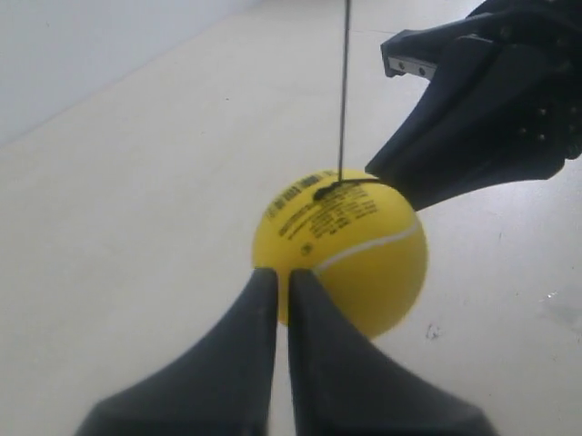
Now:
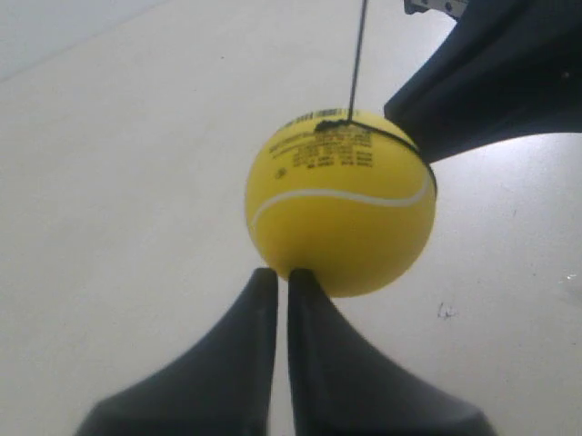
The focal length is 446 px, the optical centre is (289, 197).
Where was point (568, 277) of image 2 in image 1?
[549, 295]
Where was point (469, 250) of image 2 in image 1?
[456, 274]
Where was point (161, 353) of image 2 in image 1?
hidden
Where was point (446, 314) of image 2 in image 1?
[434, 335]
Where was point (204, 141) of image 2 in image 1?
[211, 182]
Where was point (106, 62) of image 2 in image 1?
[121, 112]
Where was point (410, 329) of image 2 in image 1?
[402, 349]
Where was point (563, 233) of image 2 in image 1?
[544, 255]
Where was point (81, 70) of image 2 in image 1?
[98, 121]
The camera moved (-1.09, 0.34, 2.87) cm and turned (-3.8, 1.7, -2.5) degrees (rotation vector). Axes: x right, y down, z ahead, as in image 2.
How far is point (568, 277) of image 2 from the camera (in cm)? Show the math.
Same point in image 1: (549, 295)
Lens distortion: small
Corrected for the turn = (549, 295) rotated by (3.8, -1.7, 2.5) degrees = (525, 274)
Shift in x = 525 - 568 = -43 px
Pixels from centre = 525 - 289 = 236 px
Depth = (focal length * move right - pixels from centre * move ahead) / shift = (446 * (-1.09) - 236 * 2.87) / (-43) = (-486.14 - 677.32) / (-43) = -1163.46 / (-43) = 27.1 cm
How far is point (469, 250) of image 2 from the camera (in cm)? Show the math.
Same point in image 1: (456, 274)
Lens distortion: small
Corrected for the turn = (456, 274) rotated by (3.8, -1.7, 2.5) degrees = (437, 250)
Shift in x = 437 - 469 = -32 px
Pixels from centre = 437 - 289 = 148 px
Depth = (focal length * move right - pixels from centre * move ahead) / shift = (446 * (-1.09) - 148 * 2.87) / (-32) = (-486.14 - 424.76) / (-32) = -910.9 / (-32) = 28.5 cm
